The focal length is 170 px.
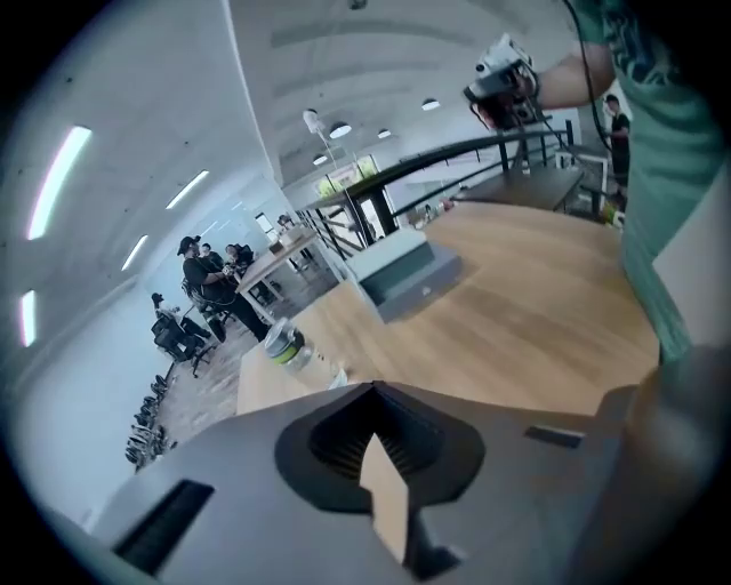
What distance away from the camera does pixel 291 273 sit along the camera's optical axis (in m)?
3.64

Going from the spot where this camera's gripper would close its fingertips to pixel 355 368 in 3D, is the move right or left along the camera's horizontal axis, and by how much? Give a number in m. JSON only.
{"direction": "left", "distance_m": 0.036}

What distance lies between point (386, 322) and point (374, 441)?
0.25 metres

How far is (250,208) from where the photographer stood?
398.1 centimetres

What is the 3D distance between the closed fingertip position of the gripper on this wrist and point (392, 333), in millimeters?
277

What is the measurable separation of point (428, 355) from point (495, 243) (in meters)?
0.41

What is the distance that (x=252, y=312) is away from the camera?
183.8cm

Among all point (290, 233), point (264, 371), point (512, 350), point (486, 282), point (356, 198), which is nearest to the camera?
point (512, 350)

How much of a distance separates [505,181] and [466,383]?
4.254 feet

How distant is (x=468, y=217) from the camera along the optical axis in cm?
61.8

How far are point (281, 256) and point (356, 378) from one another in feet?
5.25

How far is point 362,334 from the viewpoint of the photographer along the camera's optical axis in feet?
1.37

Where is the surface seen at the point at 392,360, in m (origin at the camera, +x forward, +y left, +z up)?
(0.331, -0.047, -0.130)

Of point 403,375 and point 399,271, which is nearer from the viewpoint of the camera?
point 403,375

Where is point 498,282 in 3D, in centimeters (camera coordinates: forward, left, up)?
(34.6, -30.2, 3.0)

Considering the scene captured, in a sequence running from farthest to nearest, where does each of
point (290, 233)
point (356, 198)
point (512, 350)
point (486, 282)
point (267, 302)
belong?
point (267, 302), point (290, 233), point (356, 198), point (486, 282), point (512, 350)

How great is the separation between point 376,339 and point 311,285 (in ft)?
8.59

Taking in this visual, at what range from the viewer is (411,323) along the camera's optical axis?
0.38 meters

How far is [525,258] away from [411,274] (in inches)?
12.50

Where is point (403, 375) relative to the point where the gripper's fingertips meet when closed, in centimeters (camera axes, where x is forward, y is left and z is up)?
(18.8, -5.6, -9.4)

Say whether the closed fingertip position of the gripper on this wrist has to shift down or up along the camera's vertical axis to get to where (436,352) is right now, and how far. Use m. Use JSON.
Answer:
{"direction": "down", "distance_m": 0.054}

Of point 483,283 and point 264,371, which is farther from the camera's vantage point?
point 264,371

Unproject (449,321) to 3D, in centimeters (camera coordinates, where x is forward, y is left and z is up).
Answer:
(33.9, -16.8, -5.4)

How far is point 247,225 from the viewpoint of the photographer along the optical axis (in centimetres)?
406.8

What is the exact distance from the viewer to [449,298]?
381mm

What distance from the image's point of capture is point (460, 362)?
0.880 feet

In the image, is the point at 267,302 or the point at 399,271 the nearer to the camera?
the point at 399,271
